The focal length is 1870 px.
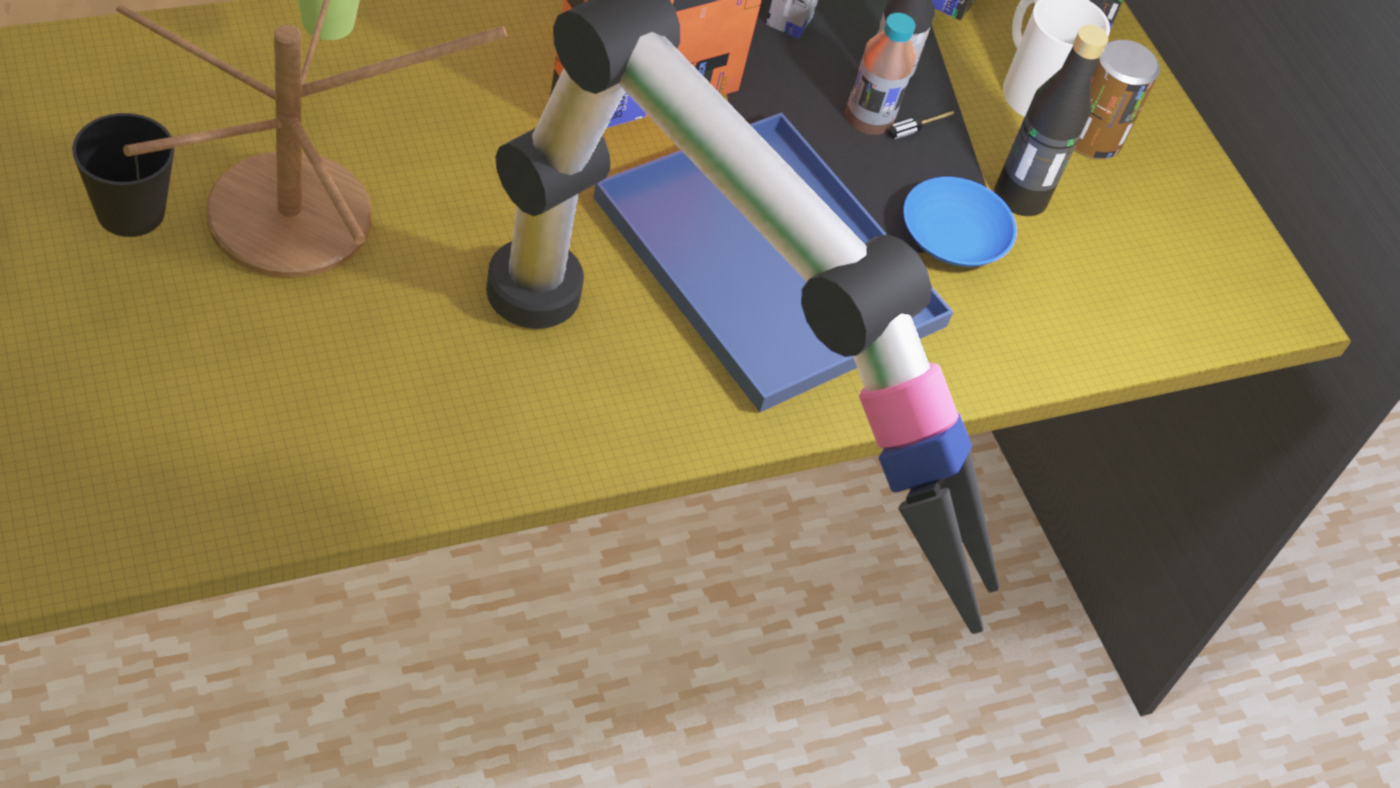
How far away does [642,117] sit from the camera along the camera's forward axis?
1.966 meters

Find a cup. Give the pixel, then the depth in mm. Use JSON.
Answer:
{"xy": [111, 163], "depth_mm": 1677}

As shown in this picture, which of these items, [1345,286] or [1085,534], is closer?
[1345,286]

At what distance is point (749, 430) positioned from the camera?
1.750m

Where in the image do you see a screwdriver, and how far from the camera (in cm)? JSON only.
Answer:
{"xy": [911, 126], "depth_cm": 200.9}

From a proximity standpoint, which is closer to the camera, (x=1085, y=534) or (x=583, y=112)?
(x=583, y=112)

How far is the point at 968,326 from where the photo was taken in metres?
1.872

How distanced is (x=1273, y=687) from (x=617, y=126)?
4.701ft

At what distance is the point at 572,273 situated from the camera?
178.1 cm

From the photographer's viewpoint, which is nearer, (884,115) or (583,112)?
(583,112)

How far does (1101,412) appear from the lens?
104.32 inches

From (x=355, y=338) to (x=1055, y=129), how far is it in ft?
2.372

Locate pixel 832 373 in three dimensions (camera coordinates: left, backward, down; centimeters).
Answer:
(-12.7, -179.0, -2.0)

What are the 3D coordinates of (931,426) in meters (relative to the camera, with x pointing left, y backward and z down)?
(-0.178, -1.440, 0.025)

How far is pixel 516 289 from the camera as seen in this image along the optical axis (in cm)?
175.8

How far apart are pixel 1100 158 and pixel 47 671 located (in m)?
1.500

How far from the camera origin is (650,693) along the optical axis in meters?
2.592

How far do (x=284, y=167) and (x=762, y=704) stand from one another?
118.5cm

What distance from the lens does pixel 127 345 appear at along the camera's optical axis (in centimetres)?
168.9
